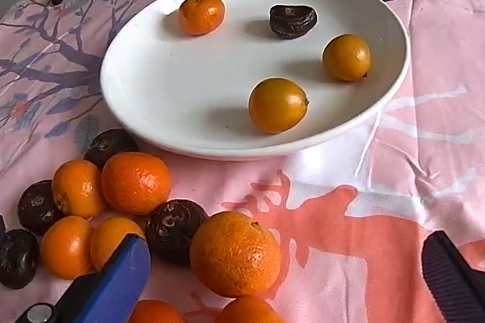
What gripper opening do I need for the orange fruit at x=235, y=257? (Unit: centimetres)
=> 4.4 cm
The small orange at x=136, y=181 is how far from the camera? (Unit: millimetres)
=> Looks like 196 mm.
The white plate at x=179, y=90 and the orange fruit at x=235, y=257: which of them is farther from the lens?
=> The white plate is more distant.
